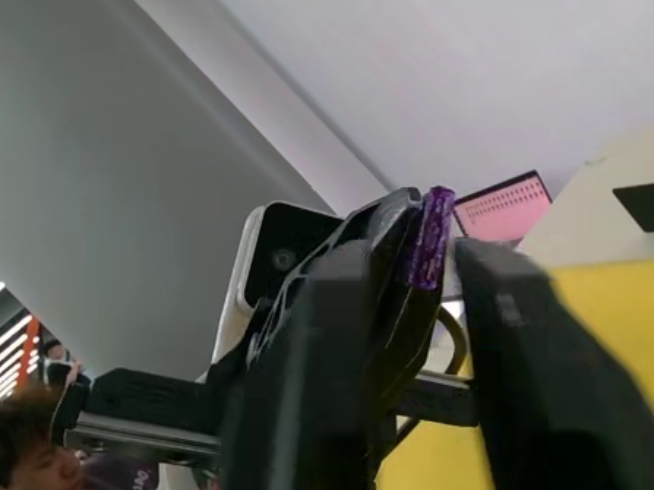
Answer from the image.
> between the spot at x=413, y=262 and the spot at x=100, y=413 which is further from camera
spot at x=100, y=413
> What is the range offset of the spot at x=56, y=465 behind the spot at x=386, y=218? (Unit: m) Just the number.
0.863
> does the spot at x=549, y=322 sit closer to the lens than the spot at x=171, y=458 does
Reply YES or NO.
YES
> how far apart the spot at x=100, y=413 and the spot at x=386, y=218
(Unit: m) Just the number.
0.087
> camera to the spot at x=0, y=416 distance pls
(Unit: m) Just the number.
0.973
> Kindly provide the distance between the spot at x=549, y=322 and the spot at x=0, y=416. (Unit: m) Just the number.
1.094
